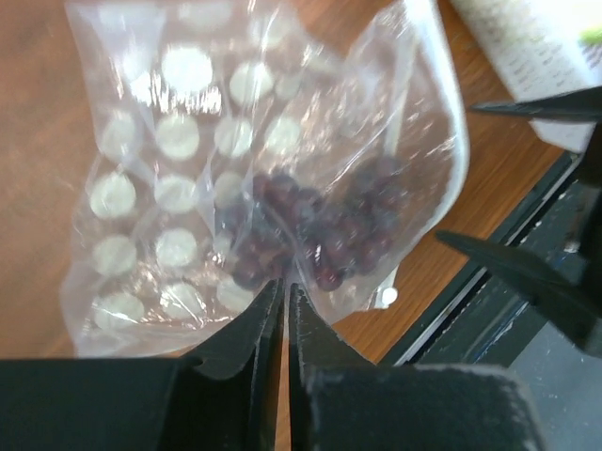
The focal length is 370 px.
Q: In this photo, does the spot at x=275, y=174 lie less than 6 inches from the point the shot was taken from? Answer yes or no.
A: No
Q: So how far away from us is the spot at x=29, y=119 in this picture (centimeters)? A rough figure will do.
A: 23 centimeters.
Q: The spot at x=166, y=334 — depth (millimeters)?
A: 269 millimeters or so.
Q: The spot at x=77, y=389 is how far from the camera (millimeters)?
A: Roughly 32 millimeters from the viewpoint.
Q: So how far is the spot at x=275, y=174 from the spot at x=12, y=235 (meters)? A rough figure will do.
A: roughly 0.18 meters
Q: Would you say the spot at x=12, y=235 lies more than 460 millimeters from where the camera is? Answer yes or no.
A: No
